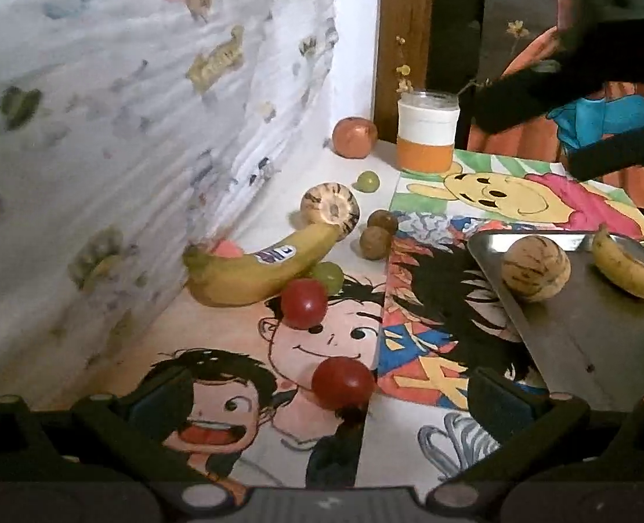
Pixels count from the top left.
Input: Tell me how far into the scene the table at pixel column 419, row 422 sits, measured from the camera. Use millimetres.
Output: 204
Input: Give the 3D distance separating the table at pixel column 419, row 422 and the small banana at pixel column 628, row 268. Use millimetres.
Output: 259
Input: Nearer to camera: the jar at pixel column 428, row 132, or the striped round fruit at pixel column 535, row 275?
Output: striped round fruit
